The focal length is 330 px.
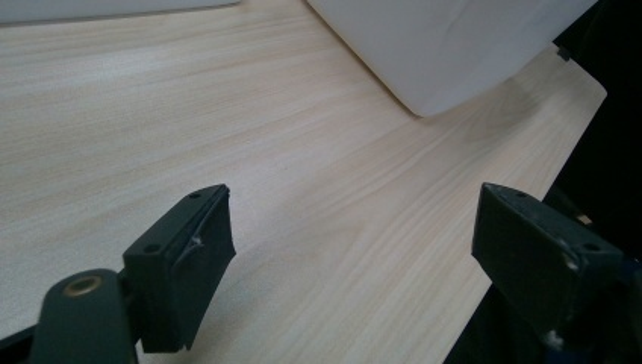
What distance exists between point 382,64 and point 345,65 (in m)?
0.031

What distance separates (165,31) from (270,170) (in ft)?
0.378

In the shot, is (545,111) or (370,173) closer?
(370,173)

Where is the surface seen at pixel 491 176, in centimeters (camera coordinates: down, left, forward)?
(-0.4, -13.3, 25.5)

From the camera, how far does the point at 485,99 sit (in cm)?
32.2

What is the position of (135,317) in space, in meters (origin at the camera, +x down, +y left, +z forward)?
(0.027, 0.037, 0.065)

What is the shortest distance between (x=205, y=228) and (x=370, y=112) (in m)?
0.185

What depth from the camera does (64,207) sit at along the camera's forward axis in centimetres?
13.3

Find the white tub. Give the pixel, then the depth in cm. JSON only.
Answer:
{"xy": [445, 46], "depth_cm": 20.6}

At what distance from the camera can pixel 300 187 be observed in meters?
0.184

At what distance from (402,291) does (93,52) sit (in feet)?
0.686

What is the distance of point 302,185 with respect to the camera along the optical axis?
185mm

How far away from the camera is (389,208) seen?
0.201m

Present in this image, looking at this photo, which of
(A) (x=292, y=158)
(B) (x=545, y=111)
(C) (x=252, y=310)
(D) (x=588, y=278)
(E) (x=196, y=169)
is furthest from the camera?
(B) (x=545, y=111)

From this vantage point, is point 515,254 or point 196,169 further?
point 196,169

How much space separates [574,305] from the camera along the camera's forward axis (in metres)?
0.064

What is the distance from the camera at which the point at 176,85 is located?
18.6 centimetres

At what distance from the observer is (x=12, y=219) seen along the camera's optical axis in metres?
0.124
